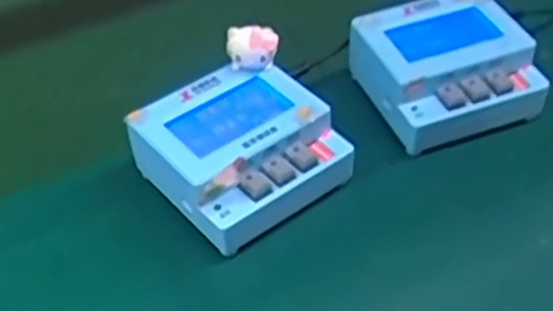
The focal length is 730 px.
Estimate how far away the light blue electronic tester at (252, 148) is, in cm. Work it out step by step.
Edges: (164, 196), (320, 98)
True size ≈ 11.3 cm
Size in the image = √((320 - 164)² + (196 - 98)²) = 184 px
Depth = focal length × true size / size in the image = 730 × 11.3 / 184 = 44.8 cm
